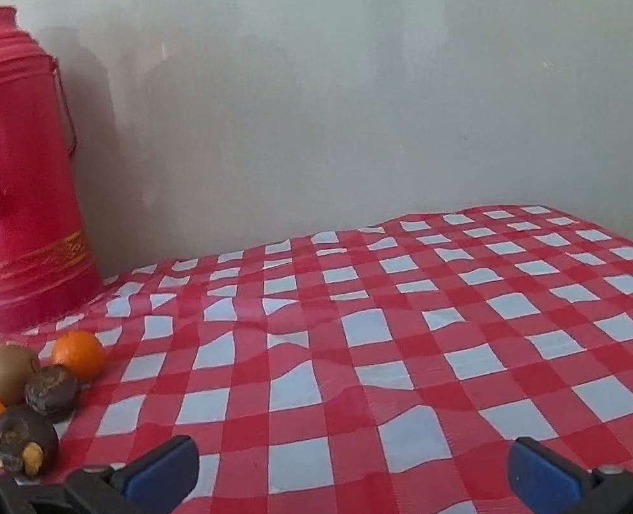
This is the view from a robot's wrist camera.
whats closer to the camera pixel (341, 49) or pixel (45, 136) Pixel (45, 136) is the nearer one.
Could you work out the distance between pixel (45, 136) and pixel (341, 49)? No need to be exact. ~351 mm
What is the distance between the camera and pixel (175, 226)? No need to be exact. About 583 mm.
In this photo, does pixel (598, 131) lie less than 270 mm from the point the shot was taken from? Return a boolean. false
